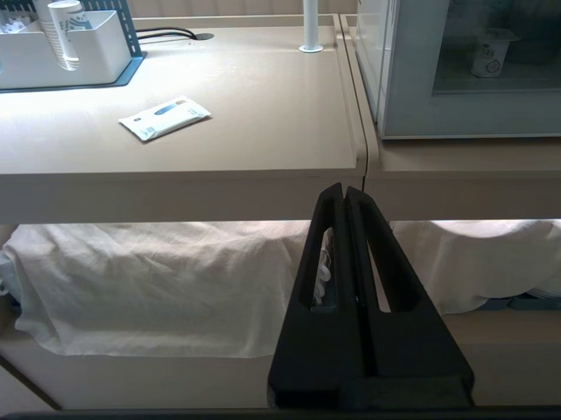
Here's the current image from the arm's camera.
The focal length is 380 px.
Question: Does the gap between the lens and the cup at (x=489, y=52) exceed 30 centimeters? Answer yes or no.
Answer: Yes.

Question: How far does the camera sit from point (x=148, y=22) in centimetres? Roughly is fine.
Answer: Point (x=148, y=22) sits about 106 centimeters away.

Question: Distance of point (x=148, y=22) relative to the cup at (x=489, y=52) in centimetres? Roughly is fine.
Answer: Around 87 centimeters, point to point.

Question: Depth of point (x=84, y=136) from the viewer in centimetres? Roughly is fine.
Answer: It's about 63 centimeters away.

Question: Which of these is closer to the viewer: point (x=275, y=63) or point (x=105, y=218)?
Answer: Point (x=105, y=218), it seems.

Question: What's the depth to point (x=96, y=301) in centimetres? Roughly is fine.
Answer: Looks like 92 centimeters.

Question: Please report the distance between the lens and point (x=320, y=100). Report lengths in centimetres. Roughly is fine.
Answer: About 68 centimeters.

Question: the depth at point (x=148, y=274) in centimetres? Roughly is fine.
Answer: Its depth is about 87 centimeters.

